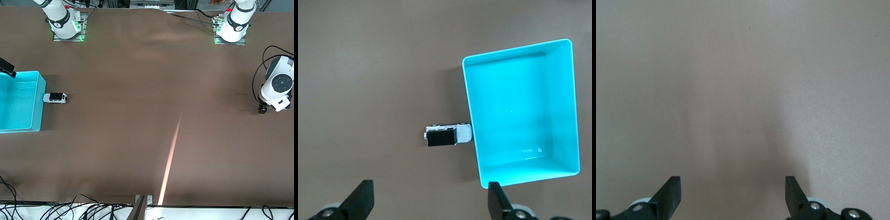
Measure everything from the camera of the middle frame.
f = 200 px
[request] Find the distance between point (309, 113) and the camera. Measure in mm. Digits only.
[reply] 558
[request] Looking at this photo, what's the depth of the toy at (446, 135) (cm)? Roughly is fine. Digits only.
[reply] 51
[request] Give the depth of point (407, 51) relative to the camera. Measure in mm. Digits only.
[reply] 528
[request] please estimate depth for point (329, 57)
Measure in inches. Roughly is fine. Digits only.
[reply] 21
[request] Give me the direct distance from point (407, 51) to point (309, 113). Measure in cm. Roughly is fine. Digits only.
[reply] 34
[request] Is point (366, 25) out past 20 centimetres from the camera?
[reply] Yes
